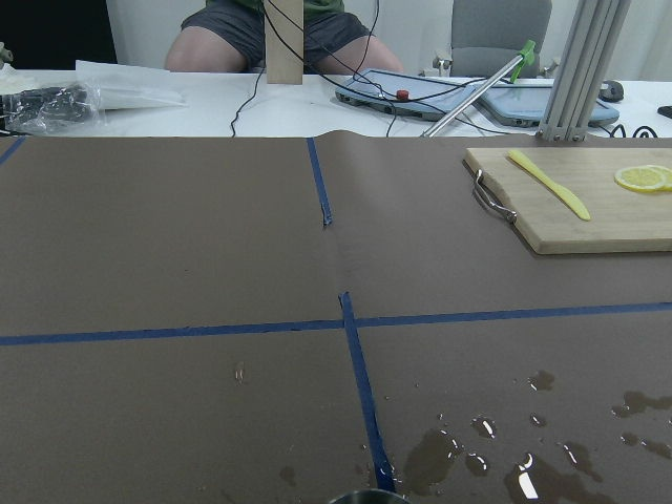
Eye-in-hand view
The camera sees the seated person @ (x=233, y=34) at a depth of 140.5 centimetres.
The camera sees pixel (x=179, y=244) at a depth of 49.5 centimetres.
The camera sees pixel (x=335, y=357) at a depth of 38.3 centimetres.
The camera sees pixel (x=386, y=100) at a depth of 110.7 centimetres.
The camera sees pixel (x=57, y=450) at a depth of 30.9 centimetres.
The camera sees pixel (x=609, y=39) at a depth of 67.6 centimetres.
